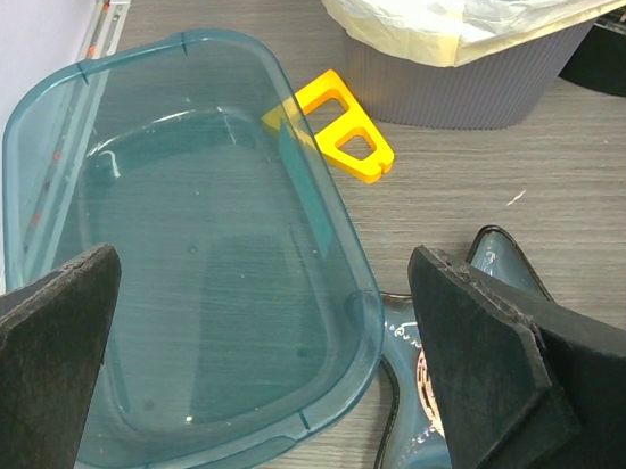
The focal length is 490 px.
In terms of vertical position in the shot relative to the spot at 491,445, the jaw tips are further up.
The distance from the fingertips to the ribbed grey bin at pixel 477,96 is 14.2 inches.
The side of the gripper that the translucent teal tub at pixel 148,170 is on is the left.
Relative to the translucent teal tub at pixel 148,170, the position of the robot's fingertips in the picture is lower.
